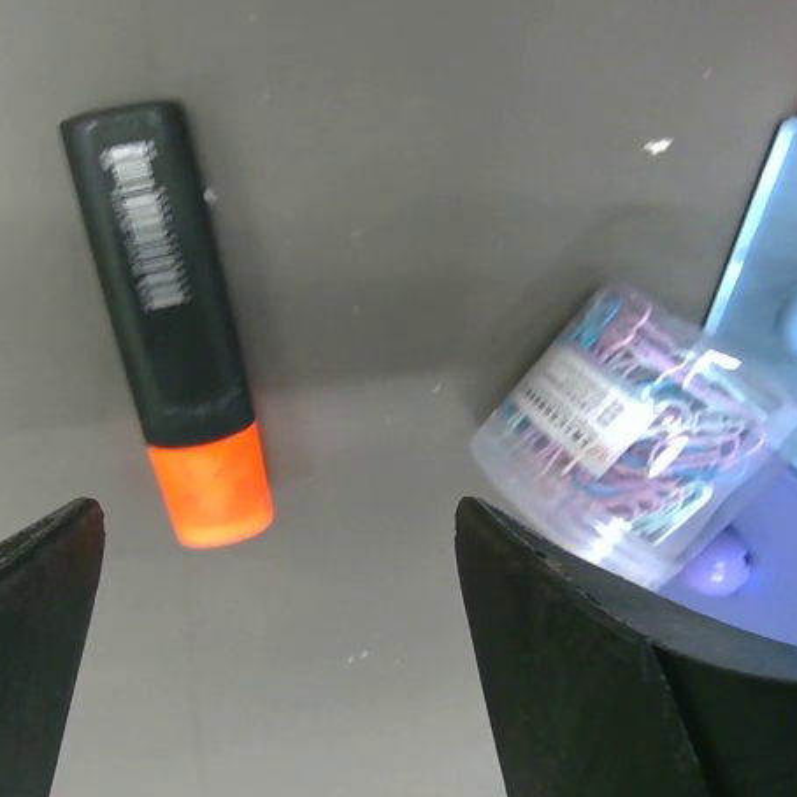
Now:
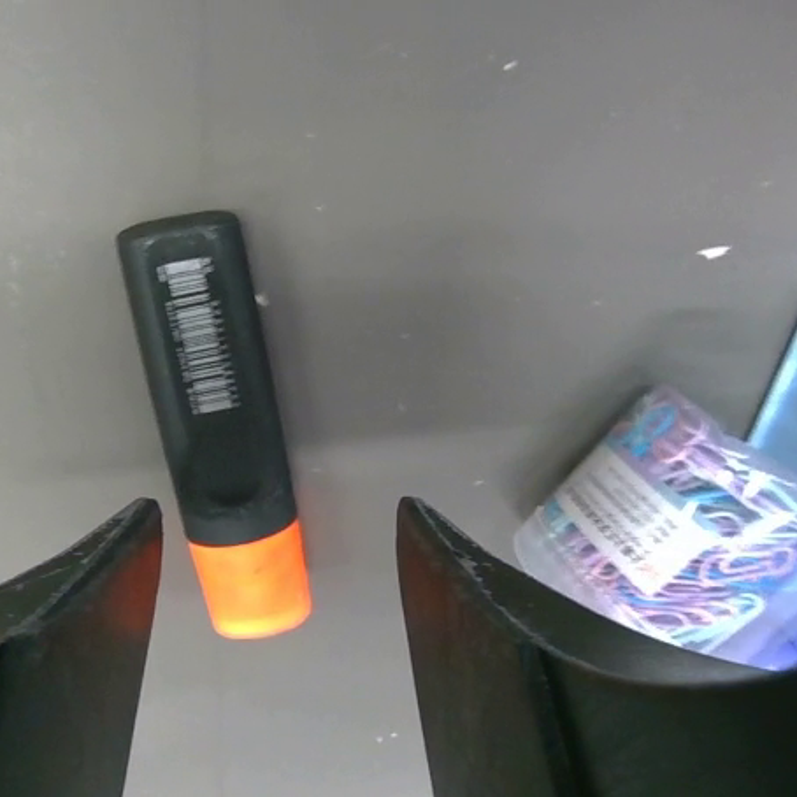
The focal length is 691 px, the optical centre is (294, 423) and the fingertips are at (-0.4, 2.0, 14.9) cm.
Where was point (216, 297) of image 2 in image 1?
[161, 183]
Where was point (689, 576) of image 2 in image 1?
[639, 465]
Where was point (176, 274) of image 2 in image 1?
[120, 161]
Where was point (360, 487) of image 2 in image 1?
[319, 394]
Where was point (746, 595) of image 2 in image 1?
[694, 484]
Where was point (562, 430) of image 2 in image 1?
[516, 333]
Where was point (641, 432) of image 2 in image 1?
[590, 325]
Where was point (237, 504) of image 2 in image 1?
[193, 404]
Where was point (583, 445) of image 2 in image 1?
[537, 346]
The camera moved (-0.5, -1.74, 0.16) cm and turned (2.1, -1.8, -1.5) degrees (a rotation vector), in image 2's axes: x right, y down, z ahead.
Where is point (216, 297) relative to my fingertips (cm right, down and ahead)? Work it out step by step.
In image 1: (161, 183)
Lens distortion: small
Corrected for the turn = (161, 183) rotated by (-2.1, 1.8, 1.5) degrees = (191, 209)
Disparity in y = 209 − 297 = -88 px
Pixels from centre = 209 − 423 = -214 px
Depth = (focal length × move down − pixels from centre × move ahead) / disparity = (691 × (-1.74) − (-214) × 0.16) / (-88) = (-1202.34 − (-34.24)) / (-88) = -1168.1 / (-88) = 13.3 cm
Right of the camera = (x − centre x) × depth / focal length = (216 − 294) × 13.3 / 691 = -1.5 cm
Down from the camera = (y − centre y) × depth / focal length = (297 − 423) × 13.3 / 691 = -2.4 cm
Offset = (right, down, depth) − fingertips = (-1.5, -2.4, 13.3) − (-0.4, 2.0, 14.9) = (-1.1, -4.4, -1.6) cm
Between the fingers? no
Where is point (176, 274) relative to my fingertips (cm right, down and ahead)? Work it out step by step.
In image 1: (120, 161)
Lens distortion: small
Corrected for the turn = (120, 161) rotated by (-2.1, 1.8, 1.5) degrees = (151, 187)
Disparity in y = 187 − 274 = -87 px
Pixels from centre = 187 − 423 = -236 px
Depth = (focal length × move down − pixels from centre × move ahead) / disparity = (691 × (-1.74) − (-236) × 0.16) / (-87) = (-1202.34 − (-37.76)) / (-87) = -1164.58 / (-87) = 13.4 cm
Right of the camera = (x − centre x) × depth / focal length = (176 − 294) × 13.4 / 691 = -2.3 cm
Down from the camera = (y − centre y) × depth / focal length = (274 − 423) × 13.4 / 691 = -2.9 cm
Offset = (right, down, depth) − fingertips = (-2.3, -2.9, 13.4) − (-0.4, 2.0, 14.9) = (-1.9, -4.9, -1.5) cm
Between the fingers? no
